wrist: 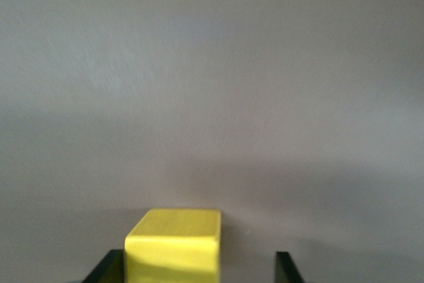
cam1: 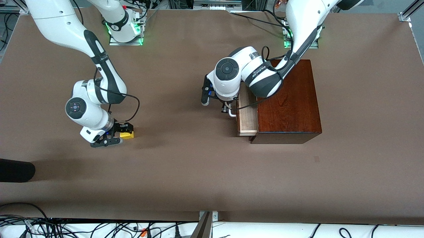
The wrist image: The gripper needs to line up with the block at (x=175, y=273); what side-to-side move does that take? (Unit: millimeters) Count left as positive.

+13

